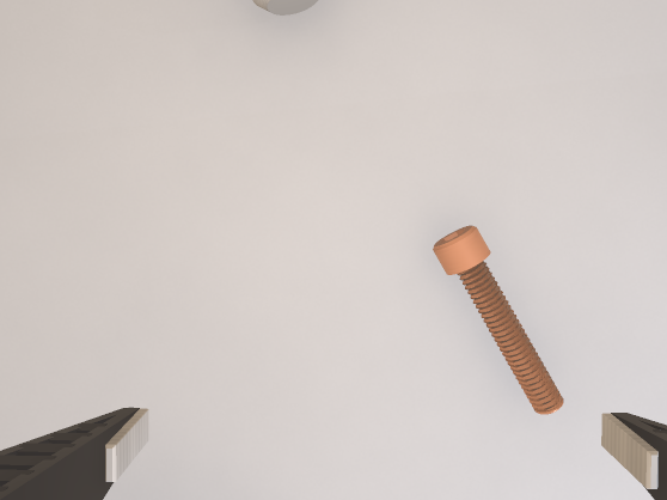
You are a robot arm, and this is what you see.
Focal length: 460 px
What translation of the gripper, in its own frame, lands the fingertips on the point at (380, 245), in metres? Return JSON. Positive means right and down and forward.
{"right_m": 0.004, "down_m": -0.036, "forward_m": 0.026}
Is the bolt leftwards compared to the claw? Return JSON.
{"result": false}
How far to the left or right of where the gripper is pointing is the point at (516, 50), in metres? Return JSON. Count right as positive.
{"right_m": 0.040}
Teleop check: in the wrist view, should I jog up or down to line up with the bolt, and how far, in metres? Return JSON. Count down as positive.
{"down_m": -0.020}
how far forward must the claw go to be level with the bolt
Answer in metres. Return JSON.
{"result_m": 0.016}
From the tips of the fingers, how far forward along the approach axis is the point at (516, 50), in metres? Return JSON.
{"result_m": 0.027}
